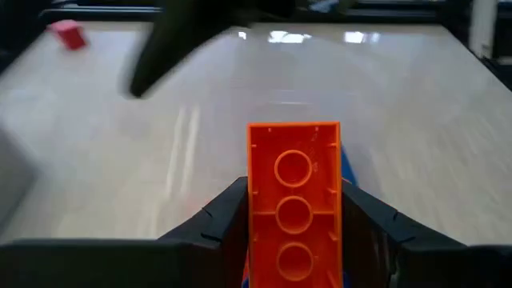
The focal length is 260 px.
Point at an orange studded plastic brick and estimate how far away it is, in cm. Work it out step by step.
Position in the image: (294, 149)
Opposite edges: (250, 206), (340, 204)
Size in the image = sqrt((340 - 250)**2 + (206 - 204)**2) = 90 px
Actual size ~ 3.0 cm
Depth = focal length * actual size / size in the image = 260 * 3.0 / 90 = 8.7 cm
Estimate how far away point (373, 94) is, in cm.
35.5
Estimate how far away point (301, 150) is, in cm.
8.9
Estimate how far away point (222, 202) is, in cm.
8.1
